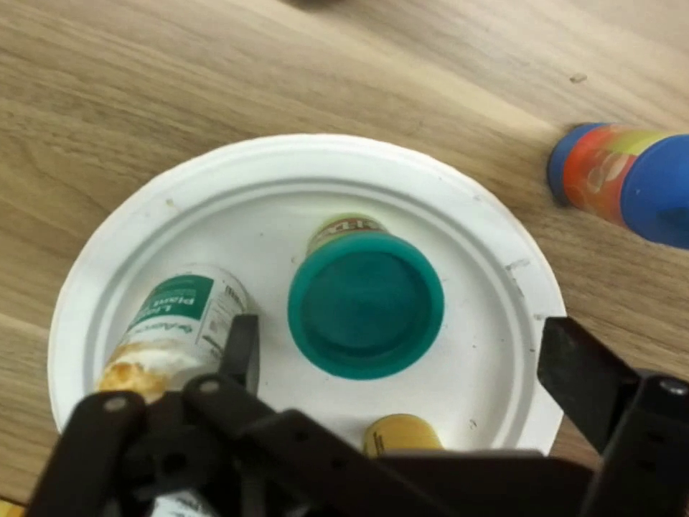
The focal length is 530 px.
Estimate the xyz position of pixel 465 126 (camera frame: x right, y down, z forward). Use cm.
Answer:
(4.7, -5.1, 21.0)

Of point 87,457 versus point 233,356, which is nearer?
point 87,457

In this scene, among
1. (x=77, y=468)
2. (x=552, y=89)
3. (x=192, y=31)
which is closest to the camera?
(x=77, y=468)

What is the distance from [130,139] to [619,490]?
0.615 feet

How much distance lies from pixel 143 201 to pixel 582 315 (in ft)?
0.630

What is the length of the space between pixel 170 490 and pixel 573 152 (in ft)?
0.574

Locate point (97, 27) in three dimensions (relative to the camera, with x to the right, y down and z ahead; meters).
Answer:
(-0.089, -0.083, 0.184)

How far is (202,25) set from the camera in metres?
0.187

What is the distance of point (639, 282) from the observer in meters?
0.240

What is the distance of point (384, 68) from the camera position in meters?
0.199

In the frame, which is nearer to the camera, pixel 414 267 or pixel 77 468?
pixel 77 468

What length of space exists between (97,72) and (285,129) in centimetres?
7.2

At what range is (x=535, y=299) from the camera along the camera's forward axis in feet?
0.706

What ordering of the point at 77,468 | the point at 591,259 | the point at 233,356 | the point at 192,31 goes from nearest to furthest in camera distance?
1. the point at 77,468
2. the point at 233,356
3. the point at 192,31
4. the point at 591,259

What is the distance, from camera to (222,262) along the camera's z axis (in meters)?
0.214

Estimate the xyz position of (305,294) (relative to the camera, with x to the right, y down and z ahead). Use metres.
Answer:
(-0.013, 0.011, 0.168)

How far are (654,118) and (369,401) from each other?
0.543ft

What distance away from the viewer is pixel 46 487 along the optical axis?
0.268 feet

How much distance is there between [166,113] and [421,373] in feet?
0.513

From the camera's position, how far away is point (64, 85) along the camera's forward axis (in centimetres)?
18.8

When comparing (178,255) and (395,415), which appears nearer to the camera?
(178,255)

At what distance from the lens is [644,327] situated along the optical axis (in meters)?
0.248

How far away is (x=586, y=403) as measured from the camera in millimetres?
140
